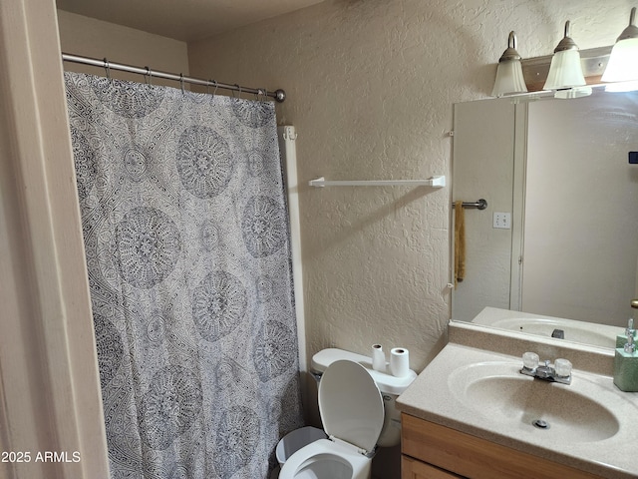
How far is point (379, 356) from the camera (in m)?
1.913
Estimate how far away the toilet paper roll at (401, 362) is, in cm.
183.4
